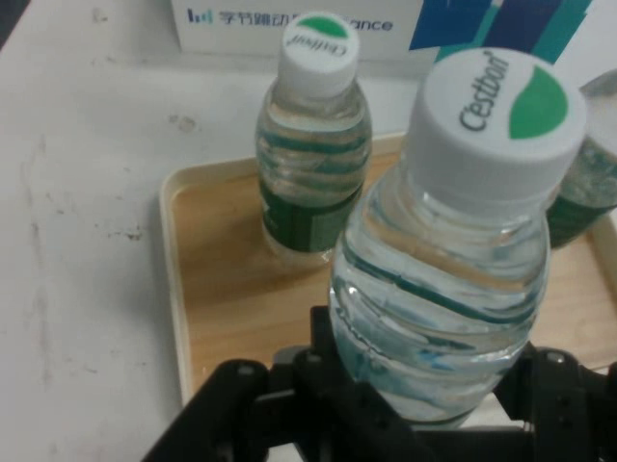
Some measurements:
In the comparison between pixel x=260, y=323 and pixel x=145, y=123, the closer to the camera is pixel x=260, y=323.
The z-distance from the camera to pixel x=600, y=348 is 0.364 m.
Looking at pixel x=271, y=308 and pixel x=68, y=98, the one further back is pixel x=68, y=98.
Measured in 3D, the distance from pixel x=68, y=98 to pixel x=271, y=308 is 0.213 m.
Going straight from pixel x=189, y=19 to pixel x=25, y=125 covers 0.135 m.
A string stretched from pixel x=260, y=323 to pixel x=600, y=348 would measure 0.210 m.
